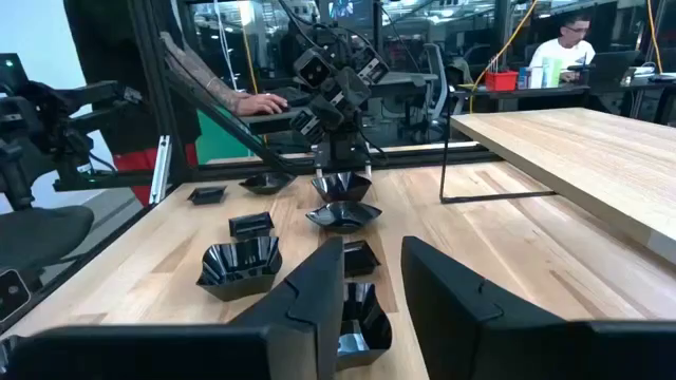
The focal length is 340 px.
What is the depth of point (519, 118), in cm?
45.3
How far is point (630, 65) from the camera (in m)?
2.418
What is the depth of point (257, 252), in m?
0.411
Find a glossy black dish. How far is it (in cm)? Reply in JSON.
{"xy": [240, 264], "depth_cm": 40.8}
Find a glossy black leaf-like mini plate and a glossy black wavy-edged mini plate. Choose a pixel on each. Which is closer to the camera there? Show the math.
Glossy black leaf-like mini plate: pixel (264, 184), depth ≈ 67.0 cm
Glossy black wavy-edged mini plate: pixel (341, 186), depth ≈ 59.5 cm
Comparison: 59.5 < 67.0
Closer to the camera: glossy black wavy-edged mini plate
